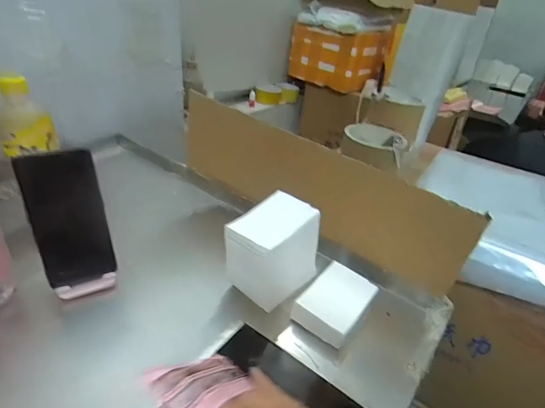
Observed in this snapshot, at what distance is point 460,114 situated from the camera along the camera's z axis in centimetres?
109.8

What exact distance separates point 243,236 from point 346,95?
0.903 meters

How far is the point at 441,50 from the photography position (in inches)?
26.09

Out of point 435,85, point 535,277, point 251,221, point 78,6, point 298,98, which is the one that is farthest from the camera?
point 298,98

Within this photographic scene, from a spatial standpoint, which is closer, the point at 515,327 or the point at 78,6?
the point at 515,327

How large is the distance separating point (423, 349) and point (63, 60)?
72.1cm

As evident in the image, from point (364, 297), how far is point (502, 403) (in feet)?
1.243

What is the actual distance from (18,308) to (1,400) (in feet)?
0.340

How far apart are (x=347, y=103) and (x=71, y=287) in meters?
0.995

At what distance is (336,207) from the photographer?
483mm

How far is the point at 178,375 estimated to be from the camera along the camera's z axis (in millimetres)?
332

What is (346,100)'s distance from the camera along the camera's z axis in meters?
1.185

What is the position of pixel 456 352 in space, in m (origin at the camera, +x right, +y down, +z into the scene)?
(0.306, 0.246, 0.600)

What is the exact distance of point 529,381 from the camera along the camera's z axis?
0.563 m

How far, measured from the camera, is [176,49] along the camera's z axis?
0.823 m

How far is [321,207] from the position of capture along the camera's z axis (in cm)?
49.5

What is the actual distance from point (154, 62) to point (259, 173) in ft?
1.315

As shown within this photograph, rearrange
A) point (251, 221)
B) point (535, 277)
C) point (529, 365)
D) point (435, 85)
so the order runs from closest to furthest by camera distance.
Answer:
point (251, 221), point (535, 277), point (529, 365), point (435, 85)

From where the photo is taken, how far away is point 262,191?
22.00 inches

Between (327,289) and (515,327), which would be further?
(515,327)

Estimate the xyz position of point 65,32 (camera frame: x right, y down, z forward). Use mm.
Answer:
(-353, -293, 617)

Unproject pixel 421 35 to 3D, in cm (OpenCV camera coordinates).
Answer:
(27.6, -31.1, 66.7)
